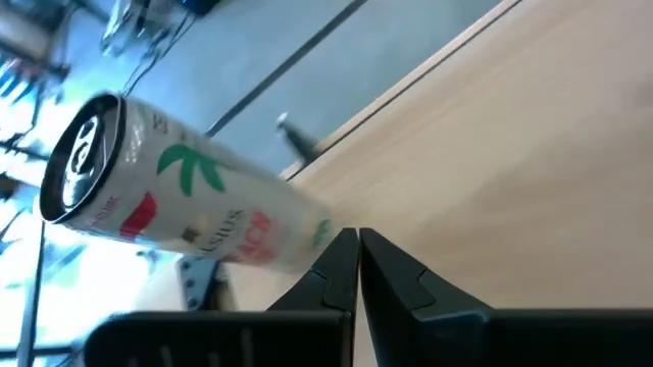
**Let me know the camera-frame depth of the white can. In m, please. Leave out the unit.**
0.126

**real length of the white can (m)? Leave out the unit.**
0.142

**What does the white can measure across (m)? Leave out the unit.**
0.052

